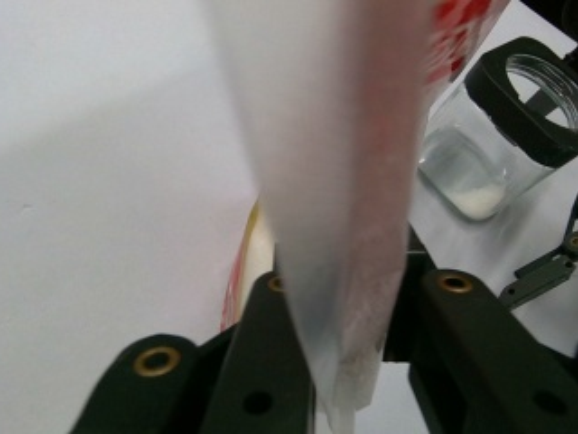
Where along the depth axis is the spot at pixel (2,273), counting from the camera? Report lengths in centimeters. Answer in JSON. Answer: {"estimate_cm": 17.1}
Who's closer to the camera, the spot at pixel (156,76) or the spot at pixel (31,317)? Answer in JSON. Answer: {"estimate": "spot at pixel (31,317)"}
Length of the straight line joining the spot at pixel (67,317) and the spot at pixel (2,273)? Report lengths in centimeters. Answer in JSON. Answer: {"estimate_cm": 3.3}
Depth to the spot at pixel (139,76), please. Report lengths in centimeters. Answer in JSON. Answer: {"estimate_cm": 24.1}
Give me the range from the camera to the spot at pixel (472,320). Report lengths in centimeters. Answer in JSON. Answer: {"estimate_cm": 6.2}
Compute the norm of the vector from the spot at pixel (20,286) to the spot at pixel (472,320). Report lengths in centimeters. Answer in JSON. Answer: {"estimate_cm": 18.1}
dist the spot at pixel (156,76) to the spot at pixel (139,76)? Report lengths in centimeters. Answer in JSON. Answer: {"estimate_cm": 0.9}
